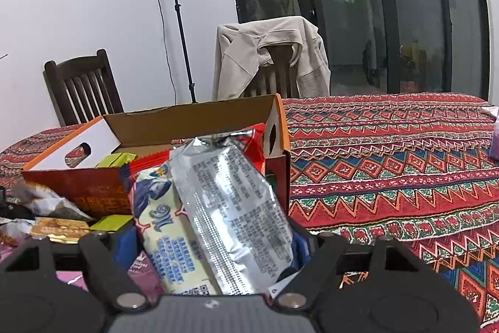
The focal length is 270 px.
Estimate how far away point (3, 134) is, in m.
0.655
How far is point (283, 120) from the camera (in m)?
0.295
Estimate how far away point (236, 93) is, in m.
1.259
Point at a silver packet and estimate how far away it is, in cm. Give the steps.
Pixel: (241, 227)
Endpoints: (195, 232), (275, 196)
Size in the image = sqrt((275 - 195)^2 + (232 - 196)^2) = 88 px
True size: about 3.9 cm
Distance = focal length * true size / size in the image = 270 * 3.9 / 88 = 12.0 cm
